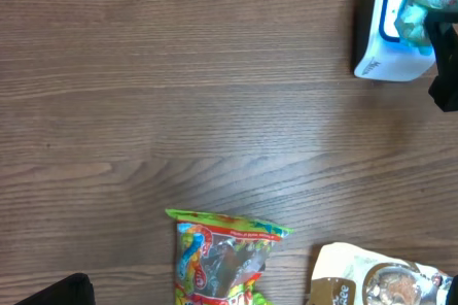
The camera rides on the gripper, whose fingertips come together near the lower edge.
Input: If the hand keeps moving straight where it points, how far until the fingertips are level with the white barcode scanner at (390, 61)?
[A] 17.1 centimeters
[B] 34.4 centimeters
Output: B
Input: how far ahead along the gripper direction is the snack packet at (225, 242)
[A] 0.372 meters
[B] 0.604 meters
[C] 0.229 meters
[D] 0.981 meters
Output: C
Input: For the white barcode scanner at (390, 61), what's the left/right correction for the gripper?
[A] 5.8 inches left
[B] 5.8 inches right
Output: B
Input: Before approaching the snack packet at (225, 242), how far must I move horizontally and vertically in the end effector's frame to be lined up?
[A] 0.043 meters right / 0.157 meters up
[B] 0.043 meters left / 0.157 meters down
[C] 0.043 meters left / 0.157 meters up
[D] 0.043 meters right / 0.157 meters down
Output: B
